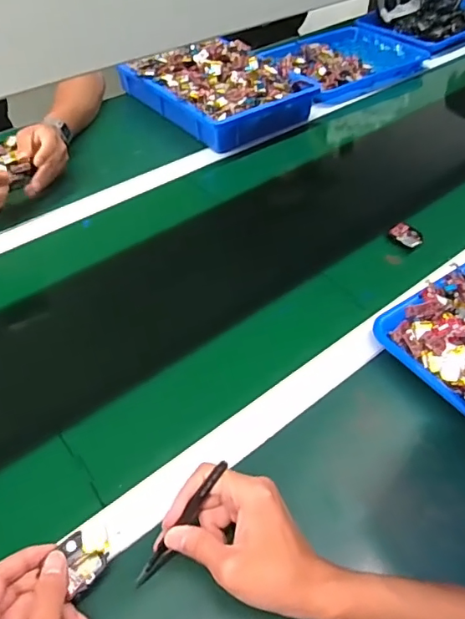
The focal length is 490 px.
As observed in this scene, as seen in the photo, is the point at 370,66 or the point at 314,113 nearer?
the point at 314,113

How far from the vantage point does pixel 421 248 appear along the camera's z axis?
680 millimetres

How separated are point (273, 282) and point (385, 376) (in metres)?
0.627

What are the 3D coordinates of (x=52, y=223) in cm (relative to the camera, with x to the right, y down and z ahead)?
(-26.3, -12.6, 72.1)

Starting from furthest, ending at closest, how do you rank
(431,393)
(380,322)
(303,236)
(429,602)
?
(303,236) > (380,322) > (431,393) > (429,602)

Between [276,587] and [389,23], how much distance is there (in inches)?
51.33

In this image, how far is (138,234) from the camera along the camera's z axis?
756 mm

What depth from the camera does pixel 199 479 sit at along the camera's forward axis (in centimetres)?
38.6

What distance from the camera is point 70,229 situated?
721 millimetres

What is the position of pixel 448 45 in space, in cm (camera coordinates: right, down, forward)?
(48.6, -59.5, 111.2)

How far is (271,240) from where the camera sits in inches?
51.61

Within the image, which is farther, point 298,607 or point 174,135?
point 174,135

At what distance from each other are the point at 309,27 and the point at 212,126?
97.1cm

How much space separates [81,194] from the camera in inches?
31.51

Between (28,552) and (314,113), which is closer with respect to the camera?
(28,552)

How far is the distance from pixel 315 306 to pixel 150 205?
317 millimetres

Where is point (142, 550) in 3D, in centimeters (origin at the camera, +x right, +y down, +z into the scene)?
(-7.5, 20.3, 41.4)

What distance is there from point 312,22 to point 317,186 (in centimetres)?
57.8

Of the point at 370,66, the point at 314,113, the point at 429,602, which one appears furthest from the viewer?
the point at 370,66

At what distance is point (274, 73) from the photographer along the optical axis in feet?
2.981

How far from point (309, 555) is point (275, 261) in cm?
90.8

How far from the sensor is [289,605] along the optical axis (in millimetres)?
346

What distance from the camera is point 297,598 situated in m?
0.348
